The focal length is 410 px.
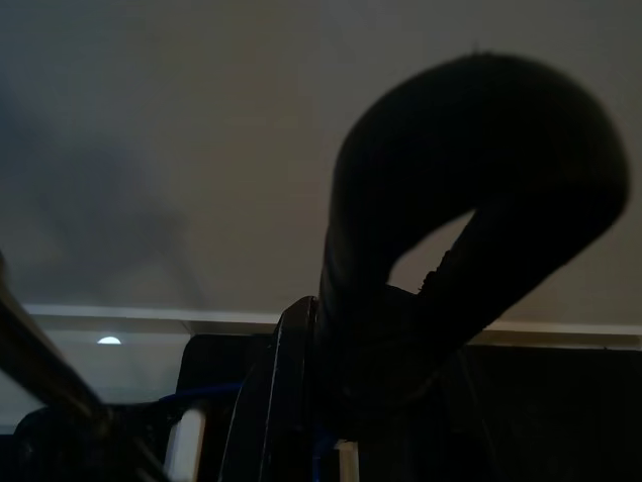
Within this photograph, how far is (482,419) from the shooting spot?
0.217ft

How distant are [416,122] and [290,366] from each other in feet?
0.159

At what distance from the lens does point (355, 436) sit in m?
0.077

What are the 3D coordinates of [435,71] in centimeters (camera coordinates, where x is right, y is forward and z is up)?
(1.7, 6.2, 2.6)

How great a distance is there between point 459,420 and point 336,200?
4.1 cm

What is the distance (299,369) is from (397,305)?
0.020 meters

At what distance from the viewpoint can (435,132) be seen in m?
0.040

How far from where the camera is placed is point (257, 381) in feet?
0.233

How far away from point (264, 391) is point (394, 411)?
0.023 meters

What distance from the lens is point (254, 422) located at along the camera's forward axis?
0.065 metres

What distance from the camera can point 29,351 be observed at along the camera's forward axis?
0.204 meters

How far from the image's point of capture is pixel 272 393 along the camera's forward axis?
0.223 feet

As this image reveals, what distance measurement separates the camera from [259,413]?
66 millimetres

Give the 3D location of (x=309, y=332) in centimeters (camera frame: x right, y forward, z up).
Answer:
(-0.2, 8.0, -1.8)

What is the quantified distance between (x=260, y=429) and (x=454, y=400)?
3.2 cm

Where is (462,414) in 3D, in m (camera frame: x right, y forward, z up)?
(0.023, 0.066, -0.028)

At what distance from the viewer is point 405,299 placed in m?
0.071

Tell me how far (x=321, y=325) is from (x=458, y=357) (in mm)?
26
